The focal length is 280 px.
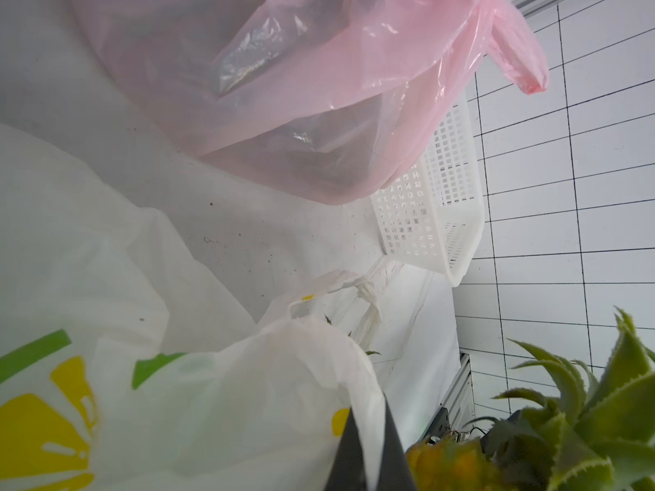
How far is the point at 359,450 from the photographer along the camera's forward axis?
0.068m

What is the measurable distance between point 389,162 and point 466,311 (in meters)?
0.573

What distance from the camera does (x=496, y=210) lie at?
60.0 cm

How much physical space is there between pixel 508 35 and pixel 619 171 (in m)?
0.506

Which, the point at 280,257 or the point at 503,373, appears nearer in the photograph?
the point at 280,257

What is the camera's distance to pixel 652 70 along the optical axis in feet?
1.350

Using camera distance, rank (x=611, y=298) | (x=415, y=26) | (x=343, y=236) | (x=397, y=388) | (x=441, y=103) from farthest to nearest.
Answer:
(x=611, y=298) → (x=397, y=388) → (x=343, y=236) → (x=441, y=103) → (x=415, y=26)

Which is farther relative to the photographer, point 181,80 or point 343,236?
point 343,236

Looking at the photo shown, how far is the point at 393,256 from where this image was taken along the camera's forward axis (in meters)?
0.394

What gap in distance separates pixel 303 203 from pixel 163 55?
0.163 meters

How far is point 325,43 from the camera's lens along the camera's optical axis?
156 millimetres

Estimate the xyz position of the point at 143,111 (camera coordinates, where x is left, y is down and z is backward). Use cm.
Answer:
(11.8, -8.2, -19.6)

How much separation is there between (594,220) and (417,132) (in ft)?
1.728

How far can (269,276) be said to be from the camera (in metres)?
0.264

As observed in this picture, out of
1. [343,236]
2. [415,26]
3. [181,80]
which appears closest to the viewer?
[415,26]

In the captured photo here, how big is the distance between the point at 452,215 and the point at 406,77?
41.1cm

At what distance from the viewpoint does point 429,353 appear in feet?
1.672

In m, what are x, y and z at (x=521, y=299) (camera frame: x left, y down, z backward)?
(-0.442, 0.115, -0.580)

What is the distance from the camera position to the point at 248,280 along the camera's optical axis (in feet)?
0.810

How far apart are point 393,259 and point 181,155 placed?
285mm

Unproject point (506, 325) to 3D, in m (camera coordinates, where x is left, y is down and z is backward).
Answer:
(-0.424, 0.177, -0.605)

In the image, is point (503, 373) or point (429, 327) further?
point (503, 373)

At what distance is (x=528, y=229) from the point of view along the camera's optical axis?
557 mm
